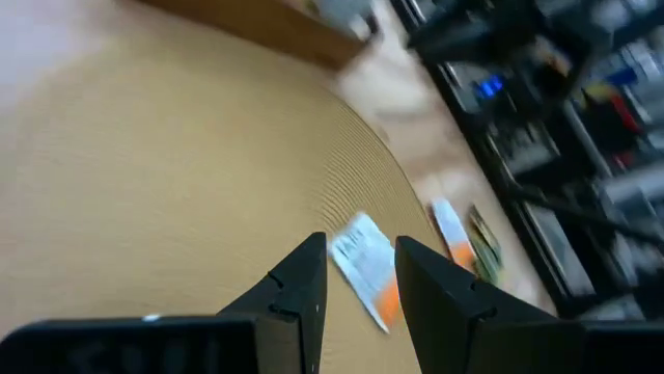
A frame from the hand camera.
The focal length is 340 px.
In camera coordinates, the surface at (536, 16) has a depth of 25 centimetres.
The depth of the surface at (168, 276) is 17 centimetres.
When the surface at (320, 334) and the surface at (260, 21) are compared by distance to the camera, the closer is the surface at (320, 334).
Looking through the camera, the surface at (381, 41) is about 53 centimetres away.
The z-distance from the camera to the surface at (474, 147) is 62 centimetres.
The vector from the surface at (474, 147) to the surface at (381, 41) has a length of 26 centimetres.
